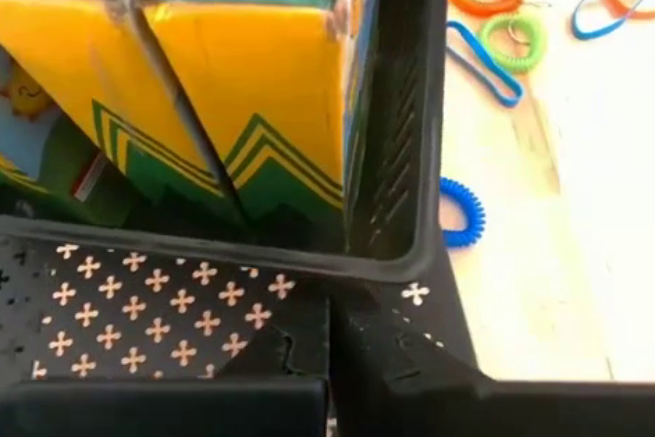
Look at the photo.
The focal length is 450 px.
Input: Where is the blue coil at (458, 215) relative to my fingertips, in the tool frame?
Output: right 9.6 centimetres; down 4.6 centimetres; forward 16.8 centimetres
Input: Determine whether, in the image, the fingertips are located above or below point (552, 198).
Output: below
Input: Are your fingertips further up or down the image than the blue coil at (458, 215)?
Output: down
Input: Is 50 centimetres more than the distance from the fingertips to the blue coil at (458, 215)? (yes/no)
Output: yes
